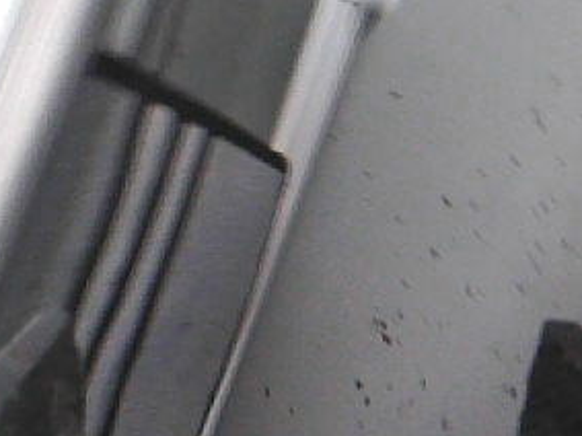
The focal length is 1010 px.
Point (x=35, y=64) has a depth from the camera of 29.1 centimeters.
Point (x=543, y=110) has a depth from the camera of 106.7 centimeters.
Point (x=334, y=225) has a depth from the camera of 111.0 centimeters.
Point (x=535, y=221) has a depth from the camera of 106.0 centimeters.
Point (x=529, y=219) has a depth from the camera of 106.2 centimeters.
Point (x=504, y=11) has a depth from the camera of 108.6 centimeters.
